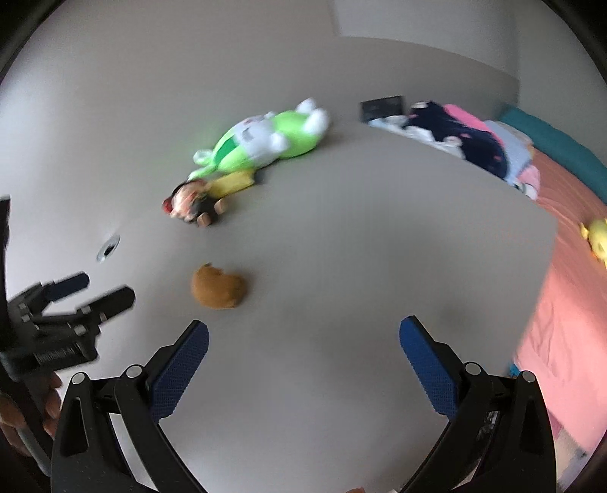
- pixel 364,381 → the green plush toy located at 262,140 length (inches): 12.4
- pixel 256,184 to the small doll located at 193,202 dist (inches): 4.1
- farther one between the green plush toy located at 262,140 and pixel 359,263: green plush toy located at 262,140
- the small doll located at 193,202 camera depth (inches): 9.7
- depth to pixel 297,434 (inches): 4.6
- pixel 348,268 distance from lens (inches): 7.8
- pixel 256,184 distance from lens (inches): 12.6
- pixel 364,381 z distance from camera (inches): 5.3
